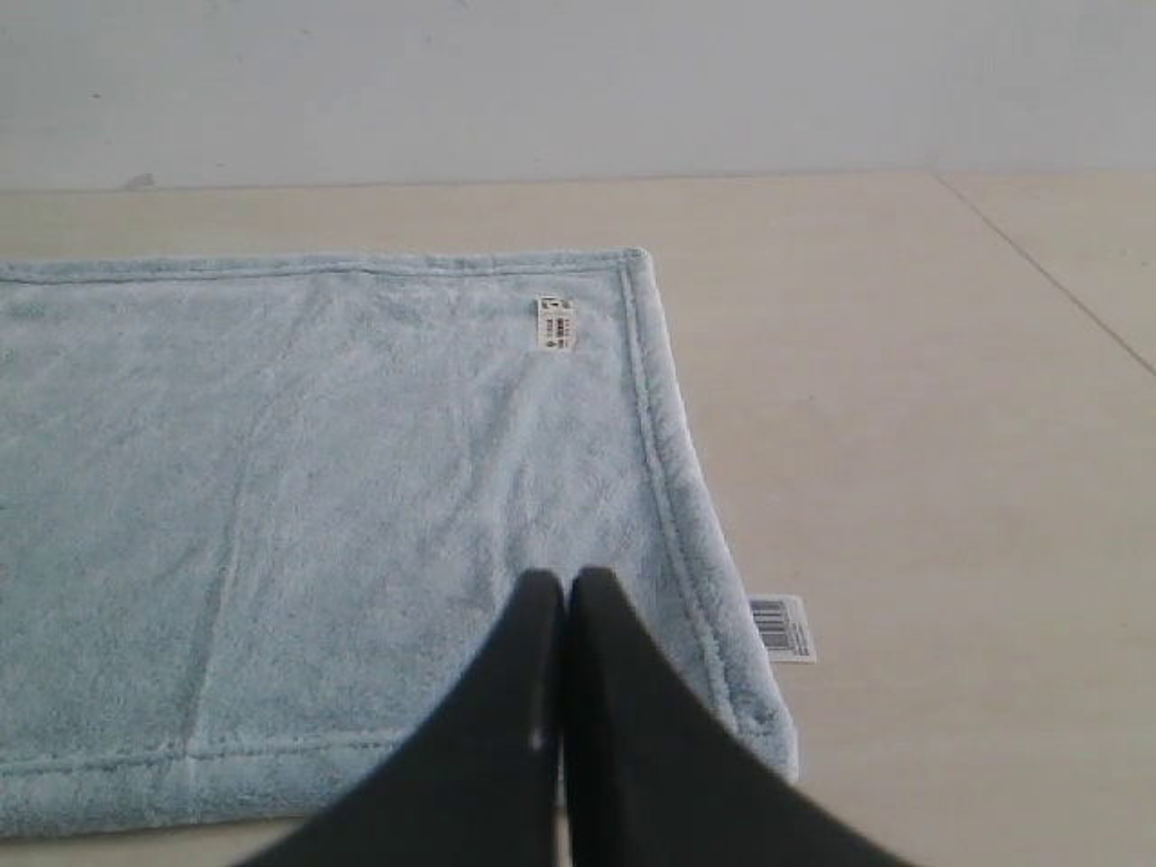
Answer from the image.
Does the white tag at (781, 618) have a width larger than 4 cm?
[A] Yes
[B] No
[B]
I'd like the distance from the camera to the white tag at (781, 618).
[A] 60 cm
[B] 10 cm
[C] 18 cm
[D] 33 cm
[D]
